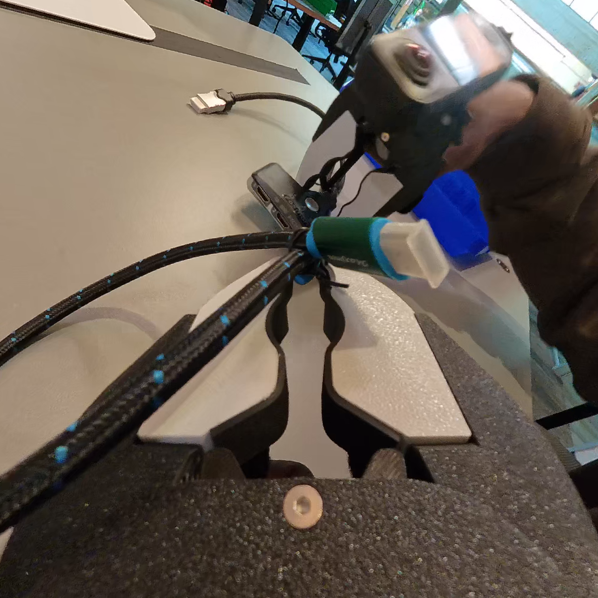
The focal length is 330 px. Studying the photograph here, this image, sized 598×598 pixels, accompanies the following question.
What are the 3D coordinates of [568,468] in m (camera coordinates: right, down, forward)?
(0.339, 0.210, 0.413)

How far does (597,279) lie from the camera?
28.5cm

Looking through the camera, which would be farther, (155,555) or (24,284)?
(24,284)

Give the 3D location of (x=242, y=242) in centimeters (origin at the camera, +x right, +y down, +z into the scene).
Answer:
(-2.2, -2.3, 13.0)

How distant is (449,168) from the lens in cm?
25.7

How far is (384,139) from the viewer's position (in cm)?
23.4

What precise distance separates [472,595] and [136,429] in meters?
0.060

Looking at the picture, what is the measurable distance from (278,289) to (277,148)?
328 mm

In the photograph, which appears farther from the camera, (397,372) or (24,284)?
(24,284)

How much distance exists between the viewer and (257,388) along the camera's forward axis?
0.074 m

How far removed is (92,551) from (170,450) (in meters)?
0.018

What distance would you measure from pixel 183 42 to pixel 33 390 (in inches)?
17.91

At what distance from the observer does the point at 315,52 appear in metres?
4.540

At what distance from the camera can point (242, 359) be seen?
0.082m

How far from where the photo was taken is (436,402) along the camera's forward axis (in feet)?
0.230

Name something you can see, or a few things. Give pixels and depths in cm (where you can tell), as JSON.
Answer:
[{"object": "clear cap", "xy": [415, 251]}, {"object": "grey table", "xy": [43, 148], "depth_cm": 19.7}]

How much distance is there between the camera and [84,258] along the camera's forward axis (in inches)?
6.81

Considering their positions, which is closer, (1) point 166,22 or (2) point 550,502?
(2) point 550,502
